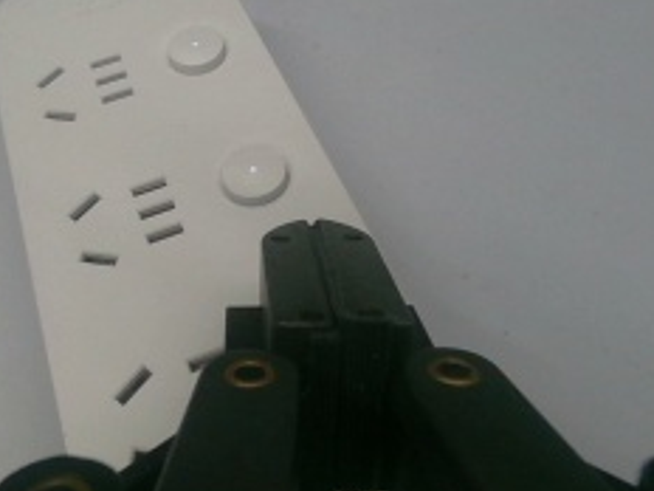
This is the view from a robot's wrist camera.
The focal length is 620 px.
i need the depth for the surface at x=410, y=486
=> About 7.4 cm
What distance separates the surface at x=311, y=229 from the camera?
=> About 9.7 cm
The surface at x=150, y=165 closer than 22 cm to the lens? Return a boolean.
=> True
What's the range from the camera to the surface at x=517, y=396?
=> About 6.9 cm
Which is closer: the surface at x=77, y=210, the surface at x=545, y=424?
=> The surface at x=545, y=424
Work out how far the surface at x=128, y=117 is from the camera's viewpoint.
=> About 13.9 cm
What's the as-the-crow-flies distance from the surface at x=77, y=210 to the surface at x=410, y=486?
=> About 8.9 cm
